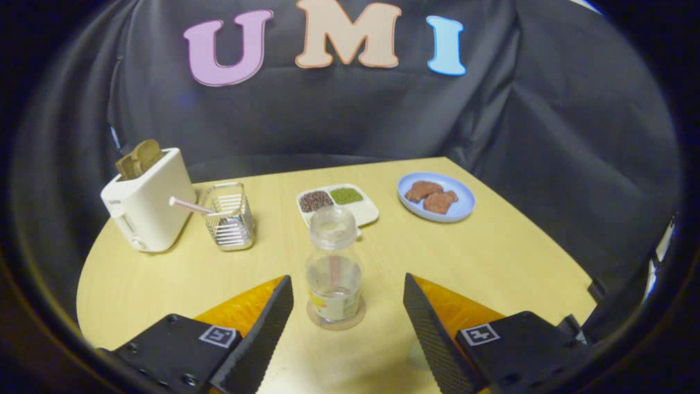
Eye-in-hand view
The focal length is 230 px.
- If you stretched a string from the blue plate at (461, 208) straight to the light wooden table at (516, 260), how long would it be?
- ~19.5 cm
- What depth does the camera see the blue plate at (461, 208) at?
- ~48.5 cm
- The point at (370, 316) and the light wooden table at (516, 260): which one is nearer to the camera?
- the point at (370, 316)
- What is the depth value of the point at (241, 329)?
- ~7.5 cm
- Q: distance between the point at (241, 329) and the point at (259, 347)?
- ~1.2 cm
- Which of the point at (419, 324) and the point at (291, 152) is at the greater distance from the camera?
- the point at (291, 152)
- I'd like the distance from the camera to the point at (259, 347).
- ~7.1 cm
